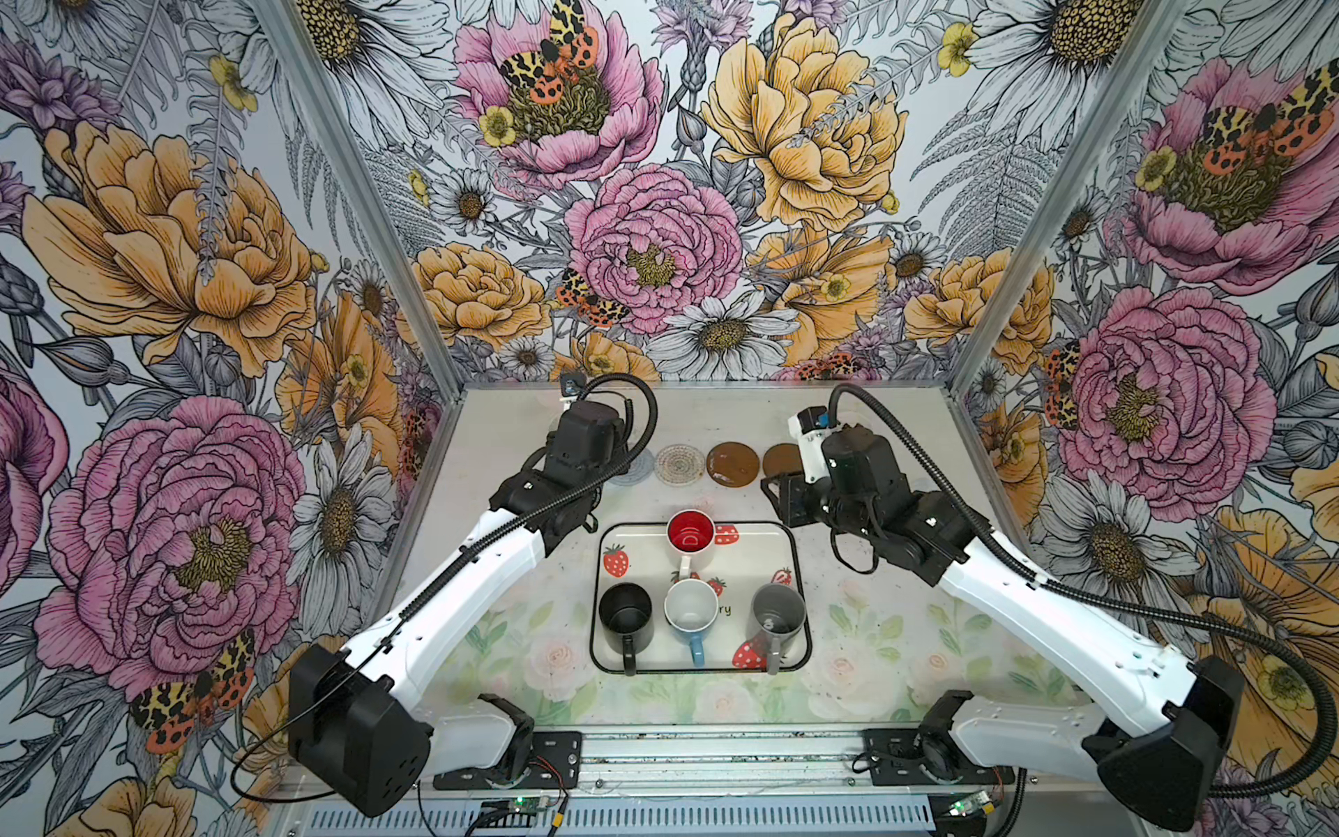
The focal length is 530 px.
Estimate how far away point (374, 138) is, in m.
0.871
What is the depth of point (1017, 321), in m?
1.079
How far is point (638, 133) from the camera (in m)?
0.873
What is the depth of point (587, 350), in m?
1.214
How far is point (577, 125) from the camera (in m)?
0.866
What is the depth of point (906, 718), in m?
0.790
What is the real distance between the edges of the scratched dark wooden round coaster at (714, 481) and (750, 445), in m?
0.113
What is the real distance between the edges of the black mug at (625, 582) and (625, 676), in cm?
13.2
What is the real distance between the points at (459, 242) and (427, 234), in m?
0.057
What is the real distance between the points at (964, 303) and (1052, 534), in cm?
49.4
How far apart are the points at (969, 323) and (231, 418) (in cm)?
131.3
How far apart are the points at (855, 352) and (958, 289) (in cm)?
24.4
